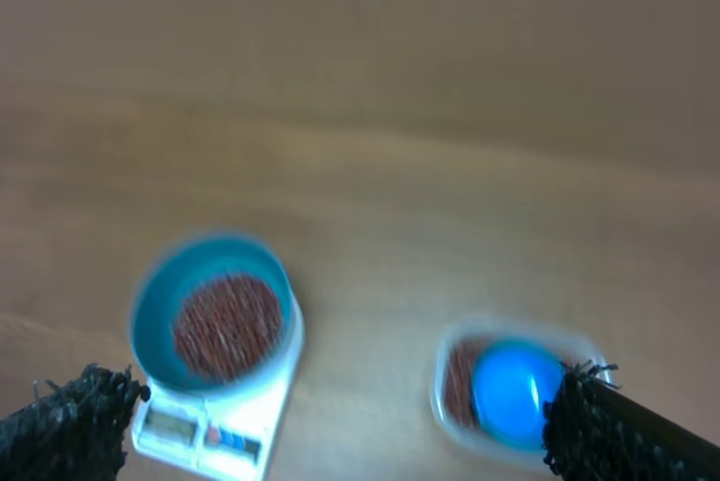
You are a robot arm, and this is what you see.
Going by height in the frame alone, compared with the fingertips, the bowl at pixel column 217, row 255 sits higher.
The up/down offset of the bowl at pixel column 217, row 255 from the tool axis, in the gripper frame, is 15.0 cm down.
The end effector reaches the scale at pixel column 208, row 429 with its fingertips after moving 14.8 cm to the left, 30.7 cm down and 26.2 cm forward.
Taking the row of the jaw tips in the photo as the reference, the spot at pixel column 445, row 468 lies below it.
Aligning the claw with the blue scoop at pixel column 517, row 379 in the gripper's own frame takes 17.0 cm to the right and 23.8 cm down.
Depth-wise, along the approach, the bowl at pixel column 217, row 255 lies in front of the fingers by 36.3 cm.
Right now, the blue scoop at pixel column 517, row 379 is 39.4 cm from the gripper tips.
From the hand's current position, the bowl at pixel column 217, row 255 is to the left.
